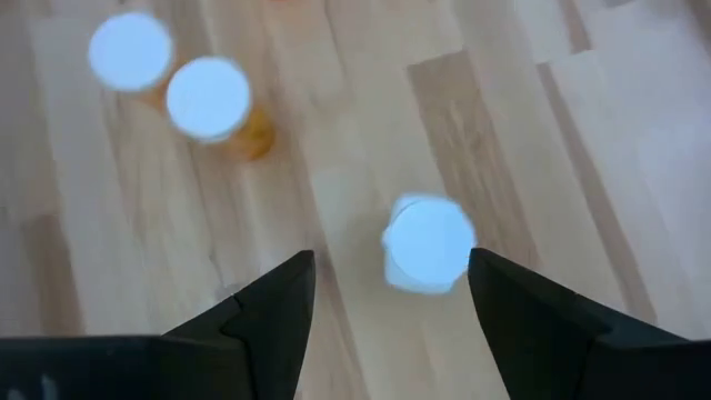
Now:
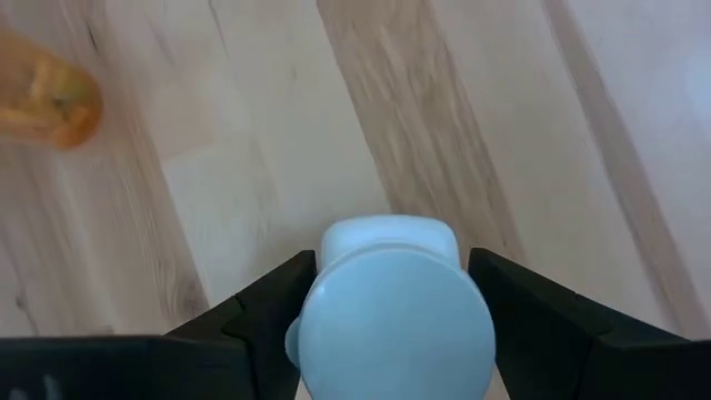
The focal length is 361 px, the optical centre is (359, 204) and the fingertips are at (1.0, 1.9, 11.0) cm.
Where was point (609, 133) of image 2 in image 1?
[585, 170]
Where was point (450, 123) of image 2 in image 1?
[490, 164]
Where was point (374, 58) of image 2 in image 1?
[445, 120]
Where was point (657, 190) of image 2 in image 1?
[615, 208]
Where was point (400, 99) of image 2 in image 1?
[459, 146]
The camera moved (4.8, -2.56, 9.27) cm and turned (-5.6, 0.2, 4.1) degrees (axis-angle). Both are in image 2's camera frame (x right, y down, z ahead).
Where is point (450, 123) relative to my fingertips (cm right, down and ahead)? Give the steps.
Match in image 1: (490, 164)
Lens distortion: small
With the camera's turn undone = (490, 164) rotated by (5.6, -0.2, -4.1) degrees = (486, 118)
Disparity in x = 486 - 450 = 36 px
Pixels from centre = 486 - 359 = 127 px
Depth = (focal length * move right - pixels from centre * move ahead) / disparity = (361 * 4.8 - 127 * 9.27) / 36 = (1732.8 - 1177.29) / 36 = 555.51 / 36 = 15.4 cm
Right of the camera = (x - centre x) * depth / focal length = (450 - 359) * 15.4 / 361 = 3.9 cm
Down from the camera = (y - centre y) * depth / focal length = (123 - 204) * 15.4 / 361 = -3.5 cm
From the fingertips = (right, down, depth) - fingertips = (3.9, -3.5, 15.4) - (1.0, 1.9, 11.0) = (2.9, -5.4, 4.4) cm
Would closing now pinch that exact spot? no
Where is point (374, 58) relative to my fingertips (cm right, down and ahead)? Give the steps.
Match in image 1: (445, 120)
Lens distortion: small
With the camera's turn undone = (445, 120) rotated by (5.6, -0.2, -4.1) degrees = (438, 76)
Disparity in x = 438 - 374 = 64 px
Pixels from centre = 438 - 359 = 79 px
Depth = (focal length * move right - pixels from centre * move ahead) / disparity = (361 * 4.8 - 79 * 9.27) / 64 = (1732.8 - 732.33) / 64 = 1000.47 / 64 = 15.6 cm
Right of the camera = (x - centre x) * depth / focal length = (374 - 359) * 15.6 / 361 = 0.6 cm
Down from the camera = (y - centre y) * depth / focal length = (58 - 204) * 15.6 / 361 = -6.3 cm
From the fingertips = (right, down, depth) - fingertips = (0.6, -6.3, 15.6) - (1.0, 1.9, 11.0) = (-0.4, -8.2, 4.6) cm
Would closing now pinch that exact spot? no
